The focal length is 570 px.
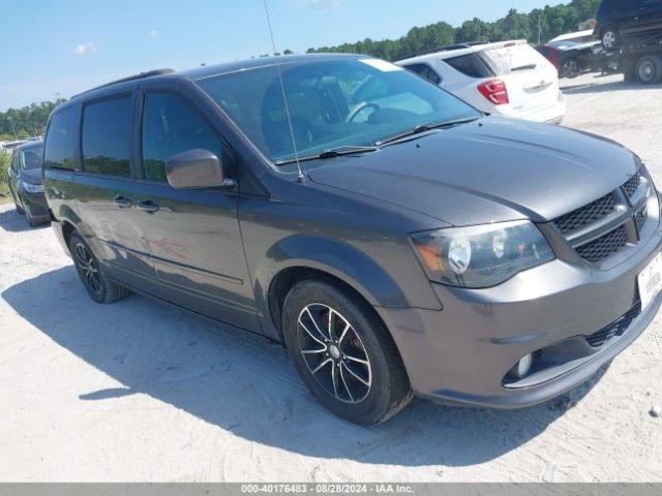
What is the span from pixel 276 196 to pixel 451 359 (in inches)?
46.8

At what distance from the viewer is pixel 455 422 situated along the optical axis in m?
2.90

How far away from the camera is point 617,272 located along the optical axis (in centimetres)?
248

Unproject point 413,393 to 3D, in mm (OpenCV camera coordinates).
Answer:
(396, 700, 2732)

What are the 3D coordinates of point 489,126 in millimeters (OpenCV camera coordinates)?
(964, -738, 3443)

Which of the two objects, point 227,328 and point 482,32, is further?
point 482,32

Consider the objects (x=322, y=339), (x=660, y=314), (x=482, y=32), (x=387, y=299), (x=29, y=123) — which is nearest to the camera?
(x=387, y=299)

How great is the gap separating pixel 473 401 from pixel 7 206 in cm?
1608

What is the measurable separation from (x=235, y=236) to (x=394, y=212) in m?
1.11

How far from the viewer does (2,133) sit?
2758 inches

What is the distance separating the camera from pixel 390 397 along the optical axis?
8.79 ft

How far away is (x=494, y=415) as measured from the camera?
288 cm

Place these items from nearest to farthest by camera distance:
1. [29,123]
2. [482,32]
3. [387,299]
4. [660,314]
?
[387,299], [660,314], [482,32], [29,123]

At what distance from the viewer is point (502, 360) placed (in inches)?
91.5

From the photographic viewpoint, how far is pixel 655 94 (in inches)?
491

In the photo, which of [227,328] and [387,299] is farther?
[227,328]

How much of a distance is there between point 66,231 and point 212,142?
3189 millimetres

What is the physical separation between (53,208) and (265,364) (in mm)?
3285

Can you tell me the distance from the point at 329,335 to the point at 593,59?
53.4 ft

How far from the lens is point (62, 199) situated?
211 inches

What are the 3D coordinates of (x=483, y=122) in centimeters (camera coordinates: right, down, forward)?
(96, -79, 358)

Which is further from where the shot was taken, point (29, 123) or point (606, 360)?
point (29, 123)

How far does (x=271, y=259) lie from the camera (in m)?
2.97
